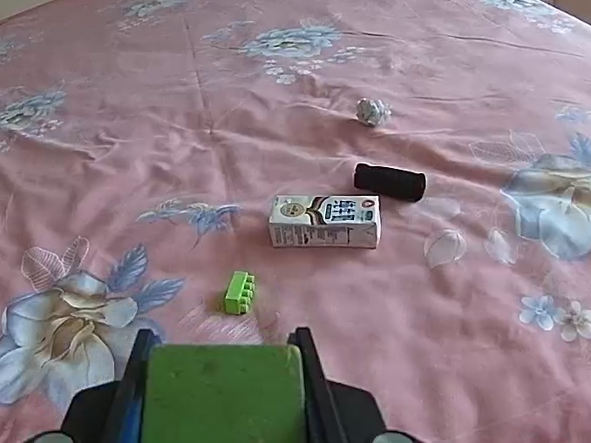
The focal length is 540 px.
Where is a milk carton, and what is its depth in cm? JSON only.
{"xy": [325, 221], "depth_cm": 57.6}
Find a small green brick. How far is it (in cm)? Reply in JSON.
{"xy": [236, 292], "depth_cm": 53.7}
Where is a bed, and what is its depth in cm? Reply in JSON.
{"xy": [136, 125], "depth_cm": 93.2}
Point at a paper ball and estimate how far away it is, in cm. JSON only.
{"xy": [369, 110], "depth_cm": 73.8}
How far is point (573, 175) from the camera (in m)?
0.581
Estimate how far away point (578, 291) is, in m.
0.446
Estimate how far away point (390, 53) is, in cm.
97.8
